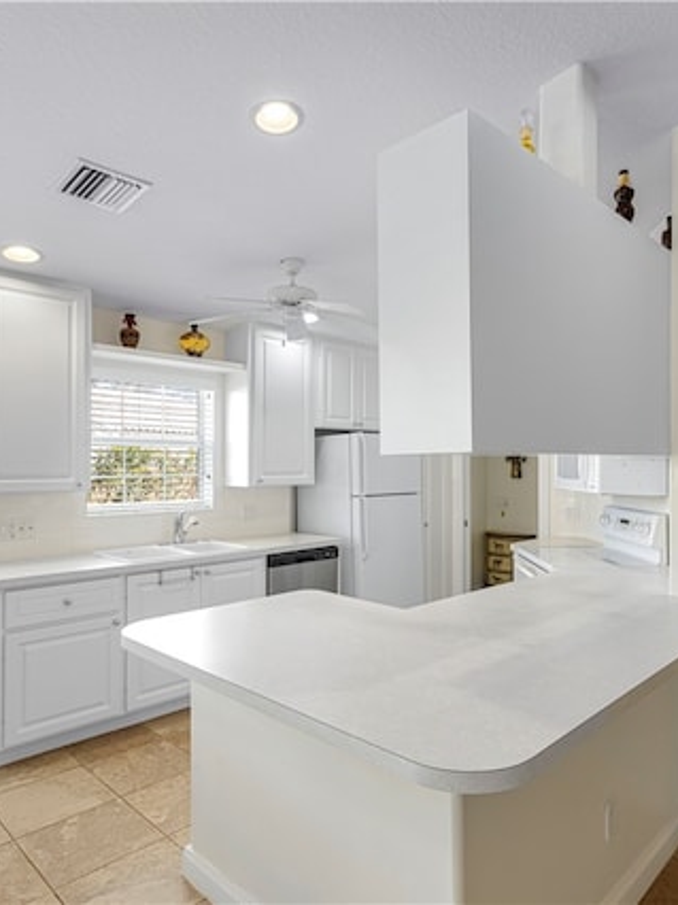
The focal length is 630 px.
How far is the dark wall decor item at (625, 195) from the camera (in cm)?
241.2
